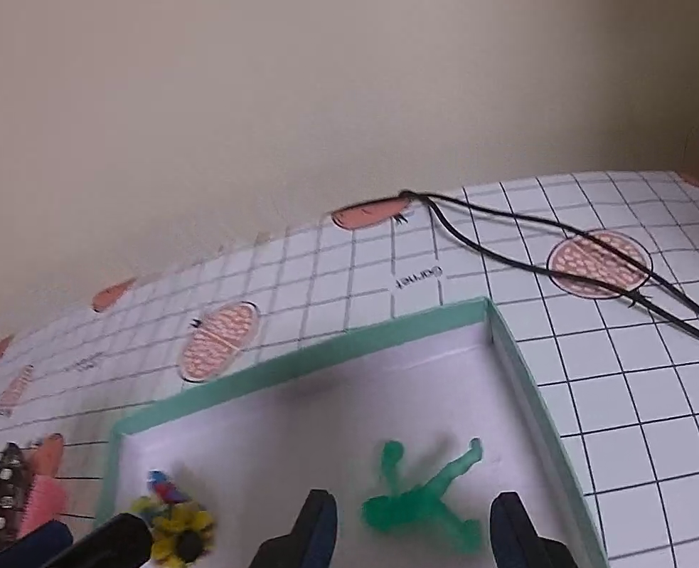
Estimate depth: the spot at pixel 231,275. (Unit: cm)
35.6 cm.
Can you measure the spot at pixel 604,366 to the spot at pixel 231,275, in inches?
11.1 in
